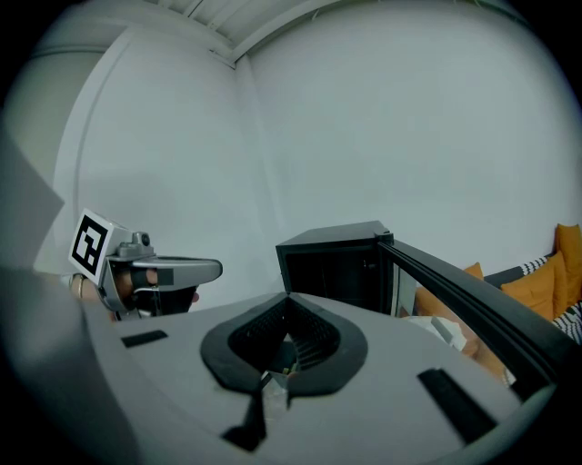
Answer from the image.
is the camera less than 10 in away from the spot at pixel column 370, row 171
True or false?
False

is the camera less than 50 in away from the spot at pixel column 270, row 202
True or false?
True

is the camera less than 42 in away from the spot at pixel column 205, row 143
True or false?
True

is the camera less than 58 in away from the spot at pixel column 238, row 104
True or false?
True

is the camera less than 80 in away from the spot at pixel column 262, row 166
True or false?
True

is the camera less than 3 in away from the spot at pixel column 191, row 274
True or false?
False

